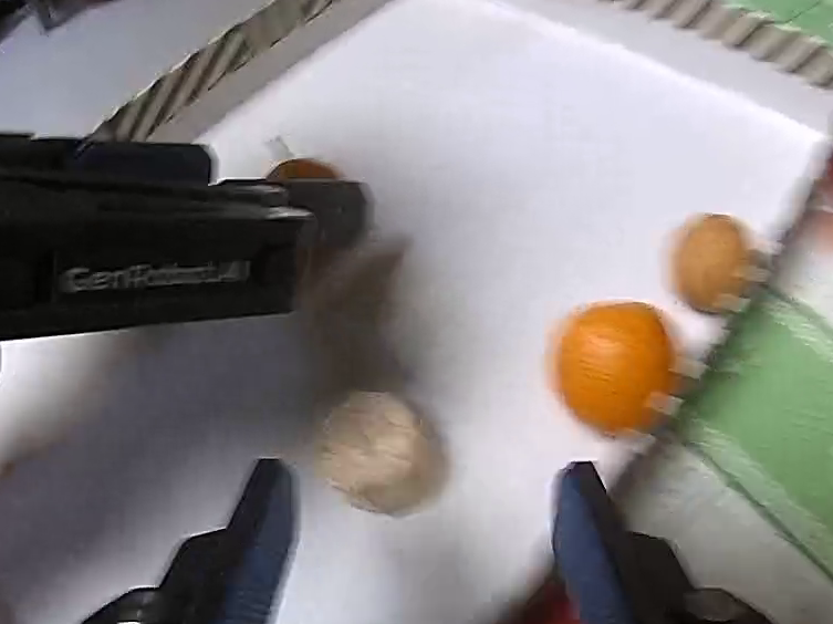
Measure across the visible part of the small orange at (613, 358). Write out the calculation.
True span ≈ 3.1 cm
Endpoints: (613, 303), (613, 433)
Apparent span = 433 - 303 = 130 px
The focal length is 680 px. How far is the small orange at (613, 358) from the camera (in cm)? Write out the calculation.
Depth = focal length * true span / apparent span = 680 * 3.1 / 130 = 16.2 cm
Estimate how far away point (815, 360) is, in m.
0.173
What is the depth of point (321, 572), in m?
0.161
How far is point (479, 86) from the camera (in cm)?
26.6
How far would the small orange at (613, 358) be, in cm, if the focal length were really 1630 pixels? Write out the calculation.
Depth = focal length * true span / apparent span = 1630 * 3.1 / 130 = 38.9 cm
